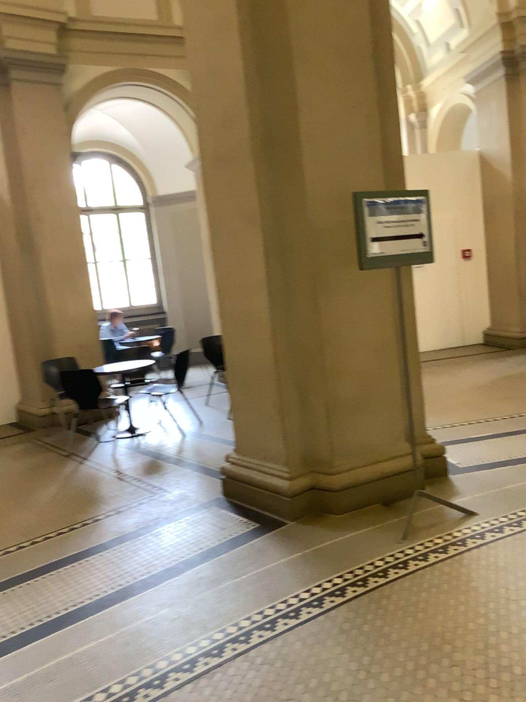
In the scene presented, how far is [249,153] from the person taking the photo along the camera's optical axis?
3.41 m

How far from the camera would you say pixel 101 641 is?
8.01ft

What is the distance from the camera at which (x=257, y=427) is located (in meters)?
3.68

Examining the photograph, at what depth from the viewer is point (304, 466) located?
364cm

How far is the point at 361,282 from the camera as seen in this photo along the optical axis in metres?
3.59

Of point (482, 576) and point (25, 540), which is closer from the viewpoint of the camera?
point (482, 576)

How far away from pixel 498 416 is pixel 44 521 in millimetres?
3614

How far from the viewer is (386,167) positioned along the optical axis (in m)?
3.73

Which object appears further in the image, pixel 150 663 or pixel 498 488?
pixel 498 488

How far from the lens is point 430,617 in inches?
92.6

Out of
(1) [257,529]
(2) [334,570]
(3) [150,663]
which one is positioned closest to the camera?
(3) [150,663]

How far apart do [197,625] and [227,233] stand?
86.2 inches

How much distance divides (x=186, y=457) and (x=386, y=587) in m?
2.58

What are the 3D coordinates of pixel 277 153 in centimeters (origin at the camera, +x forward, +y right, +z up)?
(339, 7, 113)

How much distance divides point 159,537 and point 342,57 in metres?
3.00

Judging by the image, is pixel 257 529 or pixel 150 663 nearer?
pixel 150 663

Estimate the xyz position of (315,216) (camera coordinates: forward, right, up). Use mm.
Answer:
(3414, 297, 771)

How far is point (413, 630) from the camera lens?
7.47ft

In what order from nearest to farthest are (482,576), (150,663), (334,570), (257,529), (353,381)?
(150,663), (482,576), (334,570), (257,529), (353,381)

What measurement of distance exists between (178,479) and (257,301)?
5.58 ft

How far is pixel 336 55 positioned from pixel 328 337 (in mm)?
1642

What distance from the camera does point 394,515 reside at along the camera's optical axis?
3.34 m

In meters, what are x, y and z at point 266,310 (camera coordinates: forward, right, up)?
(3.45, 0.01, 0.23)
